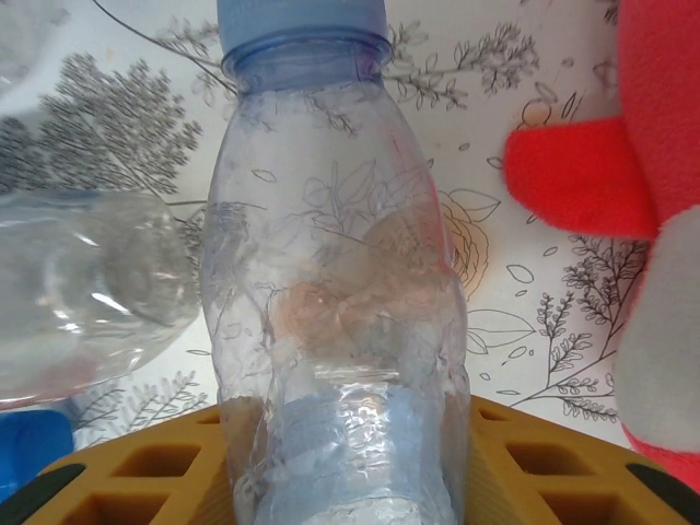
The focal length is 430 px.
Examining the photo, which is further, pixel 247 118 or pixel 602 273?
pixel 602 273

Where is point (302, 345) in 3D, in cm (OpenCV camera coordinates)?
(-0.8, 1.3, 6.8)

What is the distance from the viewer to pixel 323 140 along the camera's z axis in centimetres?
7.6

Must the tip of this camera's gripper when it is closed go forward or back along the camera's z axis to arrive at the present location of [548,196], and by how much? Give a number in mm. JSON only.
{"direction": "forward", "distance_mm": 30}

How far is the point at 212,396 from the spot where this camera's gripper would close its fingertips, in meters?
0.088

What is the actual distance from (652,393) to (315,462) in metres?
0.090

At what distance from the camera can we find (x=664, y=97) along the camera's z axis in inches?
3.66

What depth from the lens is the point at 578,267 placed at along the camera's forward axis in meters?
0.139

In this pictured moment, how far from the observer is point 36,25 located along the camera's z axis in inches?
4.96

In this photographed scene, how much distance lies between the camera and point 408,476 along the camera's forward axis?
0.064 metres

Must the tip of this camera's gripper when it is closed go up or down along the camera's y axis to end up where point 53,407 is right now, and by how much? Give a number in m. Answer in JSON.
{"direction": "down", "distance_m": 0.023}

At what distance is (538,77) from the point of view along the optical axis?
124 mm

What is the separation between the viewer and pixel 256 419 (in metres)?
0.070

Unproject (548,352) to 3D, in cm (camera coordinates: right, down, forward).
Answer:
(6.8, 3.1, 14.8)

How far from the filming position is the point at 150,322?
11.9cm

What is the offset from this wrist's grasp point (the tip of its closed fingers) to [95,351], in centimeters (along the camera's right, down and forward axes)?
(-6.5, -1.1, 1.4)

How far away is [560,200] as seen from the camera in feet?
0.398

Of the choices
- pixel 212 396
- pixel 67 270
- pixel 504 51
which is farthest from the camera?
pixel 212 396

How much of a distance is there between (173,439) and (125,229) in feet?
0.204

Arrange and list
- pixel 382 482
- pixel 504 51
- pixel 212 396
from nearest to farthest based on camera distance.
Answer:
1. pixel 382 482
2. pixel 504 51
3. pixel 212 396

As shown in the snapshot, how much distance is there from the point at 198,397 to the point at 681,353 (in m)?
0.151

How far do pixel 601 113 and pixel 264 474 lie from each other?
12.9 centimetres

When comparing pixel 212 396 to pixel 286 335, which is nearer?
pixel 286 335

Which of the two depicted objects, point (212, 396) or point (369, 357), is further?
point (212, 396)

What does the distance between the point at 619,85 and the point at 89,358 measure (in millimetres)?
152

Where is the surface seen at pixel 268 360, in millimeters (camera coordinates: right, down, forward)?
(-13, 16, 69)

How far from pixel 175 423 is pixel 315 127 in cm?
5.9
